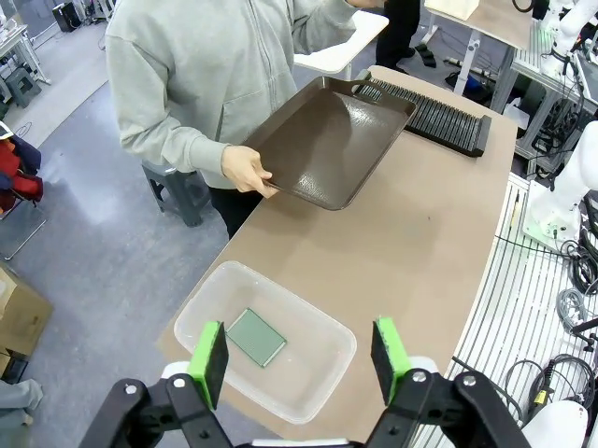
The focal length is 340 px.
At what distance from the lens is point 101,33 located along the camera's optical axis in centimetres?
350.5

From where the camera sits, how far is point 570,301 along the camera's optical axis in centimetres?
80.4

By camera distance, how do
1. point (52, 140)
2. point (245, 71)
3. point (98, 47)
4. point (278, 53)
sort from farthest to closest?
point (98, 47) → point (52, 140) → point (278, 53) → point (245, 71)

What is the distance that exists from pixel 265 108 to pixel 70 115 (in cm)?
288.4

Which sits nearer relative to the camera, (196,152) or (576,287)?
(196,152)

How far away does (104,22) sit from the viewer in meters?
3.704

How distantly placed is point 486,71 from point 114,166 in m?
3.265

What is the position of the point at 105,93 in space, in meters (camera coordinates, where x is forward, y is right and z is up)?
(2.677, -1.862, 1.283)

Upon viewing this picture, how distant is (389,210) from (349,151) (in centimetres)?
22.0

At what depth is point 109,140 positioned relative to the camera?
233.2cm

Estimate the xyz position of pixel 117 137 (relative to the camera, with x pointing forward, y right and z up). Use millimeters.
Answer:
(2335, -1442, 713)

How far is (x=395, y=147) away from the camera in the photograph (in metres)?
0.954

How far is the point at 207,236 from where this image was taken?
185.9 cm

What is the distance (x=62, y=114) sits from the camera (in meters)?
2.611

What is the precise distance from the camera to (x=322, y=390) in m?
0.600

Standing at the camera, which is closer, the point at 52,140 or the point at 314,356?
the point at 314,356

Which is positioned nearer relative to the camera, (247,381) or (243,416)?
(247,381)

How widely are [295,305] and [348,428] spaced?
28.3 centimetres

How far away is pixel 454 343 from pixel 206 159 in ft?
2.177

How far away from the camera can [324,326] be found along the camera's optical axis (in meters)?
0.649

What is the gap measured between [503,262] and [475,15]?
148.5 cm

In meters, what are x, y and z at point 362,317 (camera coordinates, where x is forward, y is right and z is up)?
(0.717, 0.138, -0.199)

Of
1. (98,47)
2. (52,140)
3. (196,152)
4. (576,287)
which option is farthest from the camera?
(98,47)
